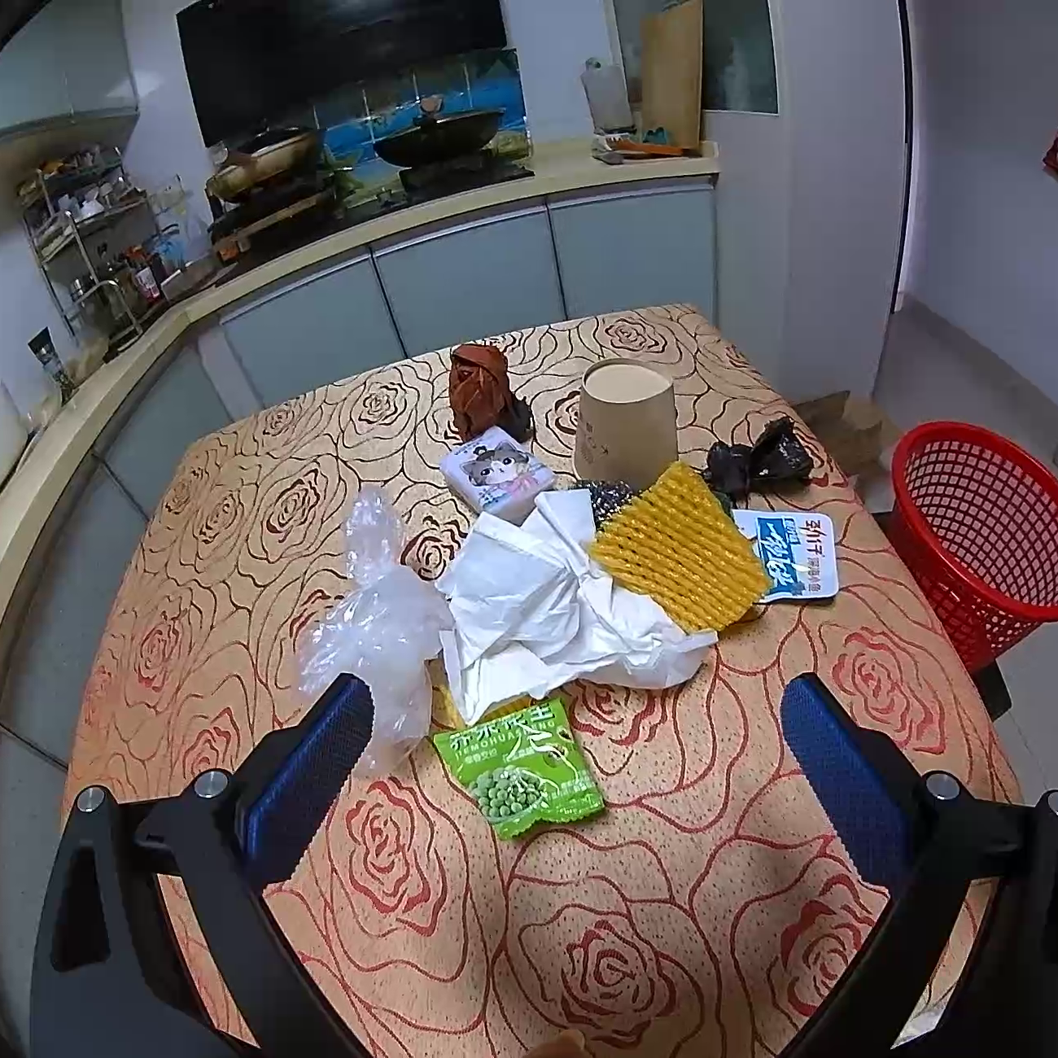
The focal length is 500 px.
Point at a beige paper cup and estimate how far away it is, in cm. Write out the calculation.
Pixel: (628, 424)
Opposite edges: (579, 419), (677, 428)
Size in pixels = sqrt((677 - 579)^2 + (428 - 419)^2) = 98 px
True size: about 5.7 cm
Distance from the camera = focal length * true size / size in pixels = 500 * 5.7 / 98 = 29.1 cm
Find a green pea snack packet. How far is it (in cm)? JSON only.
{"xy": [520, 766], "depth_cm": 19.4}
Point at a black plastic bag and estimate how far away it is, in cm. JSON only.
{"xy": [762, 465], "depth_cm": 29.5}
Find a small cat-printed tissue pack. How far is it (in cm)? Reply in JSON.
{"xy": [498, 477], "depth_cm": 31.7}
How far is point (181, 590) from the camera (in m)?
0.34
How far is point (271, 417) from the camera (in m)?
0.49
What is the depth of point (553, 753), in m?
0.20
